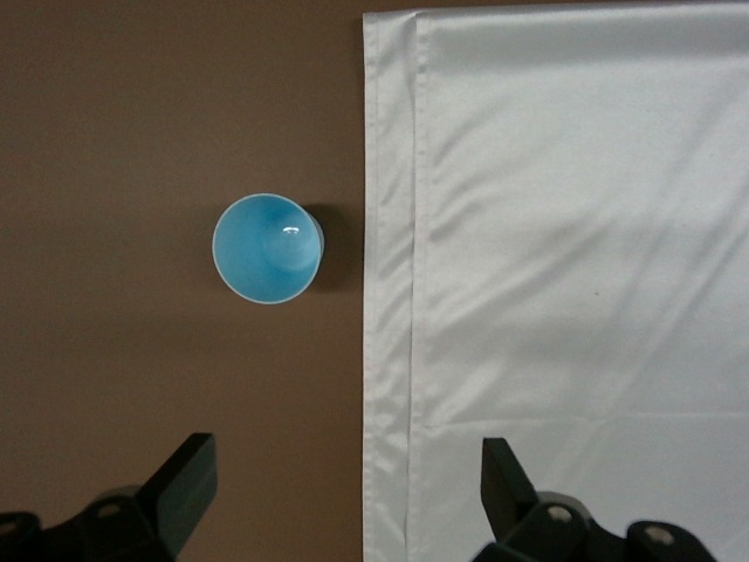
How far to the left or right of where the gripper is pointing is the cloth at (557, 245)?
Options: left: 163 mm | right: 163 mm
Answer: right: 163 mm
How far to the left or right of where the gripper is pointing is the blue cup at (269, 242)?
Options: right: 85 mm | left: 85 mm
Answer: left: 85 mm
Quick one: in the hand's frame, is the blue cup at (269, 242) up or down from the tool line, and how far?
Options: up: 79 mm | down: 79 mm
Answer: up: 79 mm
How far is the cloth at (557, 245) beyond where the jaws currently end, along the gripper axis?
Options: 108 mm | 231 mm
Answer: 231 mm
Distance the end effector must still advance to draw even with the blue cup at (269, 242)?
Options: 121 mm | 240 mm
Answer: 240 mm
